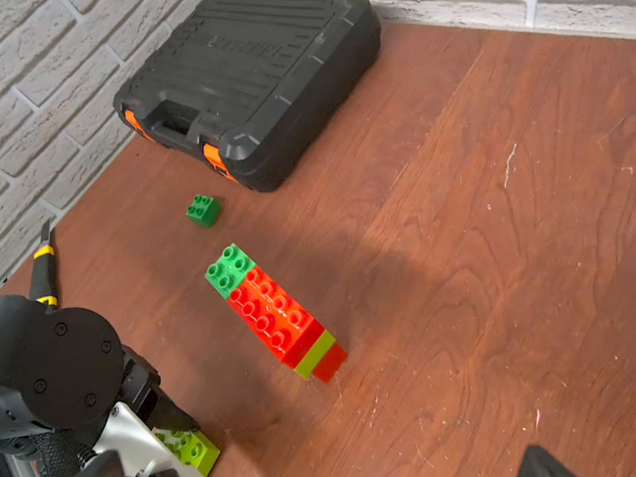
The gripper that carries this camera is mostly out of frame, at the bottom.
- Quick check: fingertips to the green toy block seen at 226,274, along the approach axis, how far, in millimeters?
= 184
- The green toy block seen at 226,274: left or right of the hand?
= left
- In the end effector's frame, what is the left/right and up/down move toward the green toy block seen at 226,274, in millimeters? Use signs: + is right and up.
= [-72, -58]
